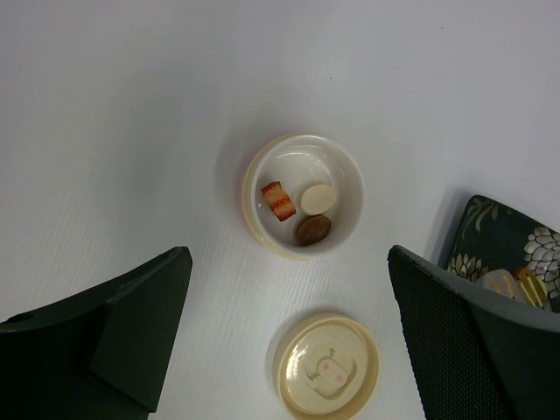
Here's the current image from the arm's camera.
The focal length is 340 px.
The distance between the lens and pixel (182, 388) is 32 centimeters.
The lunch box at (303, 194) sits 34 centimeters from the camera.
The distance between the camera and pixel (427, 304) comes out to 11 centimeters.
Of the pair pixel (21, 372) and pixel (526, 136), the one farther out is pixel (526, 136).
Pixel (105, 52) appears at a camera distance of 30 centimeters.
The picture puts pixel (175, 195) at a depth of 32 centimeters.
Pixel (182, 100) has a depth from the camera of 32 centimeters.
